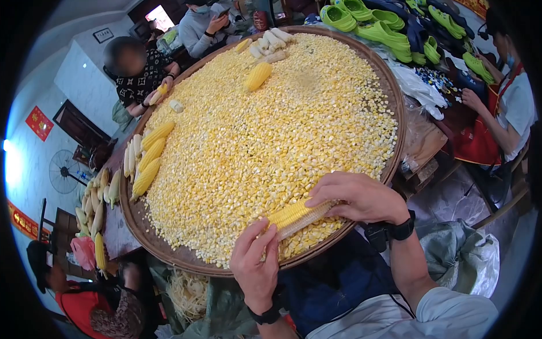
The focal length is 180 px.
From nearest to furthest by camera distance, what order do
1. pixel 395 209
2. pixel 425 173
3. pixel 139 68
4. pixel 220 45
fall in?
pixel 395 209 < pixel 425 173 < pixel 139 68 < pixel 220 45

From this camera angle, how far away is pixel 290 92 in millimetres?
558

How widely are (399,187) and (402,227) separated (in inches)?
12.58

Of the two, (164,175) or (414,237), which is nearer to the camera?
(414,237)

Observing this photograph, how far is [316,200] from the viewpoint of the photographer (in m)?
0.29

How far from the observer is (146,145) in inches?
24.28

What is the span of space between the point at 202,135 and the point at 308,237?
0.48 meters

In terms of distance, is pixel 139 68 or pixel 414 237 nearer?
pixel 414 237

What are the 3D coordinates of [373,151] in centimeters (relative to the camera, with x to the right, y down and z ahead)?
(24.6, -4.2, 37.0)

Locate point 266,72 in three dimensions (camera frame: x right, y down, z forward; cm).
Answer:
(-1.9, -37.3, 60.7)

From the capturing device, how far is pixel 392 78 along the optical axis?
0.37 meters

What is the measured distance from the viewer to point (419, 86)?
38.3cm

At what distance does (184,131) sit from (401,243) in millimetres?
781

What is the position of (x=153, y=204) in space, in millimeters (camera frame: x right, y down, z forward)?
(-438, 133, 543)

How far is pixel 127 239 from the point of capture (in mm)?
555

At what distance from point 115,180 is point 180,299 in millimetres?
706

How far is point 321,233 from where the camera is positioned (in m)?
0.32

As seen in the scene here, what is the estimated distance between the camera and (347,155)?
0.39 metres

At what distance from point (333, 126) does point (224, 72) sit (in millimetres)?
627

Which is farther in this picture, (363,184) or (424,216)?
(424,216)

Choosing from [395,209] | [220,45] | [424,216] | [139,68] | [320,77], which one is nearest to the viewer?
[395,209]

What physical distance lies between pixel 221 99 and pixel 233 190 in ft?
1.34

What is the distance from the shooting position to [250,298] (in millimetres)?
252
